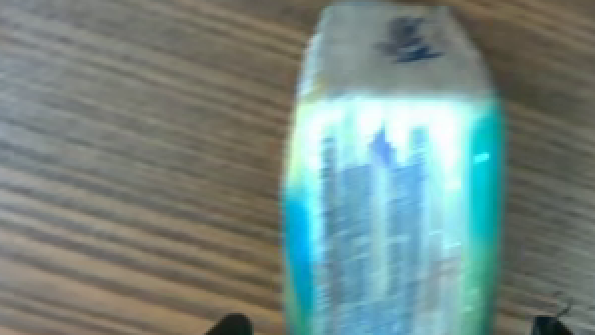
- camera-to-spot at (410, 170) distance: 75 mm
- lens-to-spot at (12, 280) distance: 156 mm
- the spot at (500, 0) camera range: 115 mm
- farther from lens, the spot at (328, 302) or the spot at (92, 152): The spot at (92, 152)
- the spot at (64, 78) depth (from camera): 134 mm
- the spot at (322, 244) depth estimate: 80 mm
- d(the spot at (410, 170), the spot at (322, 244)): 14 mm
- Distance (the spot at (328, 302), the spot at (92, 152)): 75 mm
